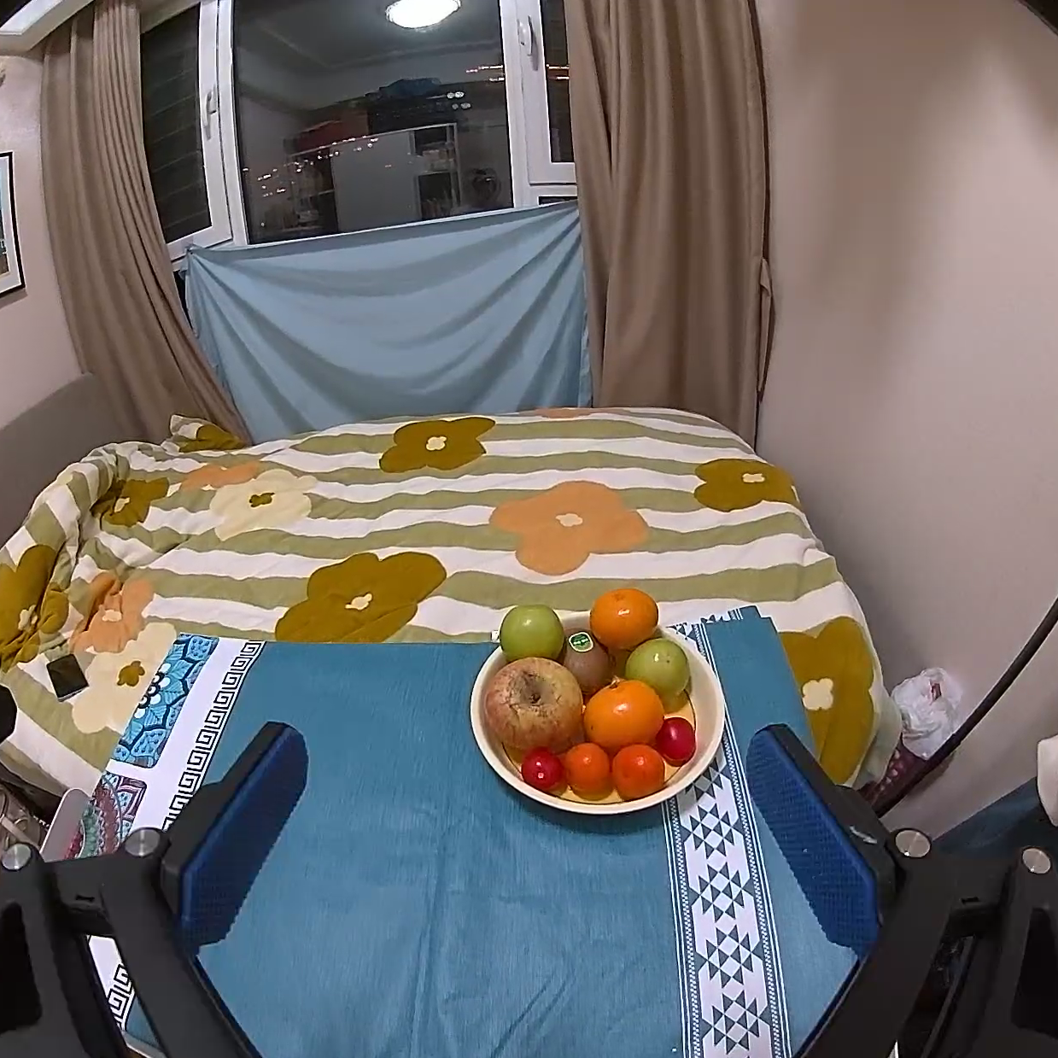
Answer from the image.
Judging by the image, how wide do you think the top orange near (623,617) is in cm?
5.7 cm
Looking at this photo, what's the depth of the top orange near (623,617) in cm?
42.3 cm
